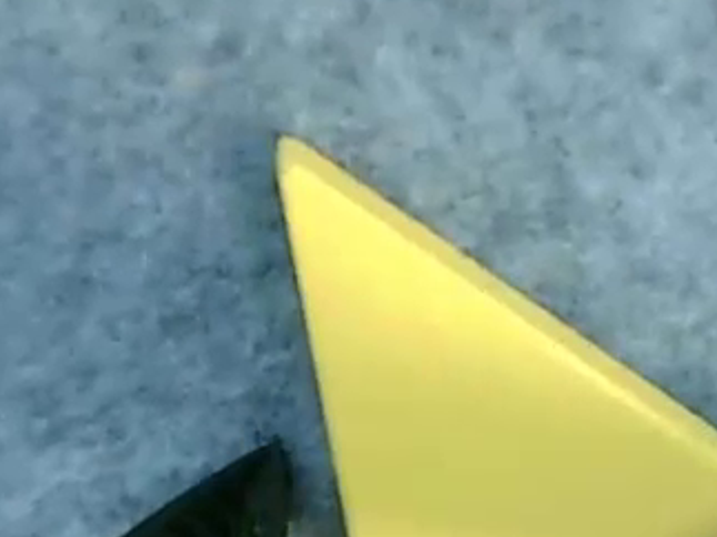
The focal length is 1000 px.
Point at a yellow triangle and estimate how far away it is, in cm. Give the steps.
Pixel: (536, 502)
Edges: (339, 482), (687, 413)
Span in the image = sqrt((687 - 339)^2 + (482 - 413)^2) = 355 px
Real span ≈ 3.8 cm
Distance = focal length * real span / span in the image = 1000 * 3.8 / 355 = 10.7 cm
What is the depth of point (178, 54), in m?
0.091
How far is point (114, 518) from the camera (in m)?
0.117
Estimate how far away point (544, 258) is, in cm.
10.3
